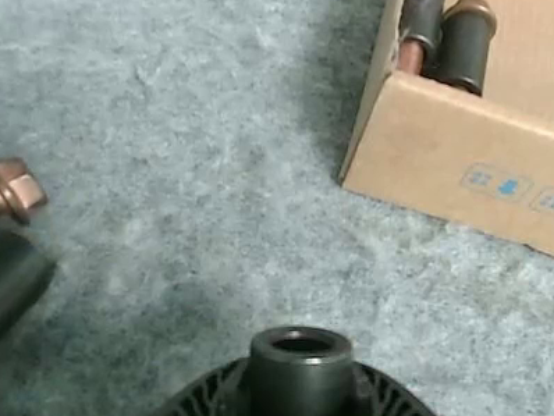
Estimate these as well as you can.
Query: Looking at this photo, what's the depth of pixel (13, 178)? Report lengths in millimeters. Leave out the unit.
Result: 179
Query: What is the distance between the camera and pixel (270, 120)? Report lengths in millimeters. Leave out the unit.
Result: 219
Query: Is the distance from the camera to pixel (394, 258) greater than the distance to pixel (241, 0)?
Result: no
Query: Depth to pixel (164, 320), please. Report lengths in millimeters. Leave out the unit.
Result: 176
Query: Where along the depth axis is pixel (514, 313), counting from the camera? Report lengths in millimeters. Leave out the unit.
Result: 195
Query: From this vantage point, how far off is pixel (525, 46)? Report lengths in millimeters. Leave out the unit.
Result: 260
